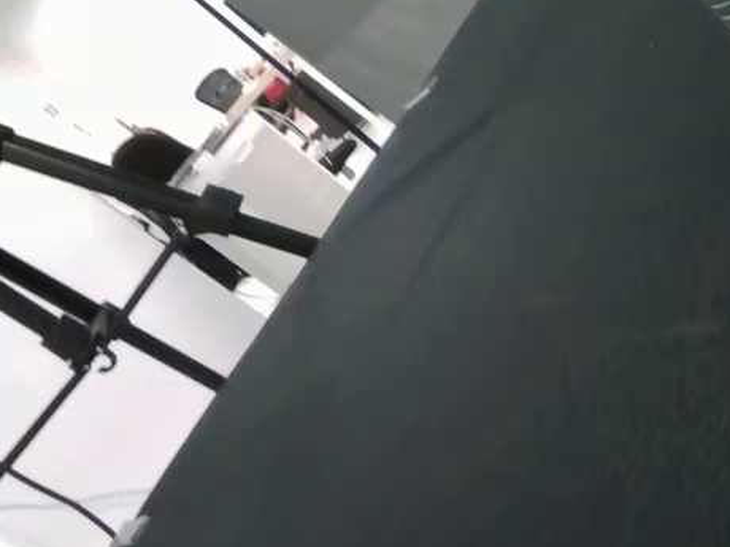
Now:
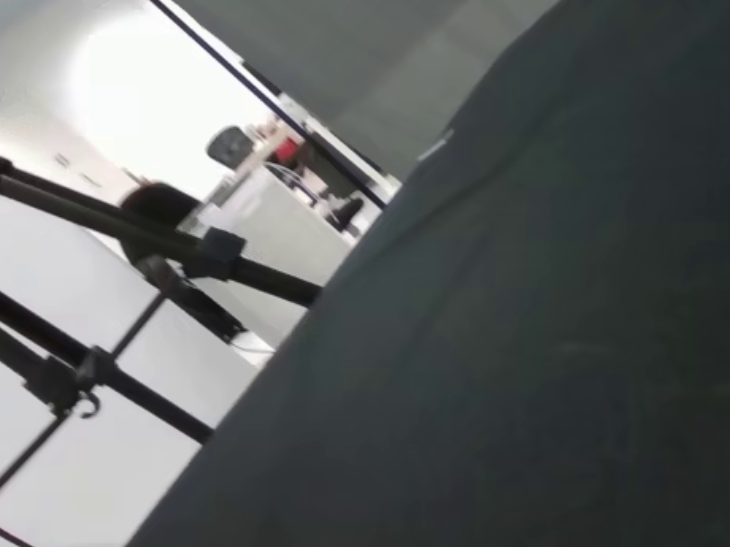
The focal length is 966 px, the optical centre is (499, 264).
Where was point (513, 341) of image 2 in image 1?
[492, 290]
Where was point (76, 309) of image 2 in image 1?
[81, 265]
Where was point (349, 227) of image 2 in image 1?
[344, 169]
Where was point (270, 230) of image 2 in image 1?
[265, 177]
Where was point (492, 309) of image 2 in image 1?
[474, 260]
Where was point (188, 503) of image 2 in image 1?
[207, 448]
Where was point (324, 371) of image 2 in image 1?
[325, 321]
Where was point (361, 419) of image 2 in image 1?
[360, 365]
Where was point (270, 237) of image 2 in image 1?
[265, 183]
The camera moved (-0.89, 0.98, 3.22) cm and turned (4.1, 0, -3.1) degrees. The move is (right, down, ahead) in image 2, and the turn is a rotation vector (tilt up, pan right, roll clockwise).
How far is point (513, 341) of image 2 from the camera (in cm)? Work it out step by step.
In image 1: (492, 290)
Lens distortion: small
Corrected for the turn = (492, 290) rotated by (-4.1, 0, 3.1) degrees = (489, 359)
Disparity in x = 489 - 513 = -24 px
Pixels from centre = 489 - 499 = -10 px
Depth = (focal length * move right - pixels from centre * move ahead) / disparity = (966 * (-0.89) - (-10) * 3.22) / (-24) = (-859.74 - (-32.2)) / (-24) = -827.54 / (-24) = 34.5 cm
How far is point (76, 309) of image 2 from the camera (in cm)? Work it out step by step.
In image 1: (81, 265)
Lens distortion: small
Corrected for the turn = (81, 265) rotated by (-4.1, 0, 3.1) degrees = (79, 312)
Disparity in x = 79 - 76 = 3 px, too small to triangulate
Depth ≈ 220.6 cm
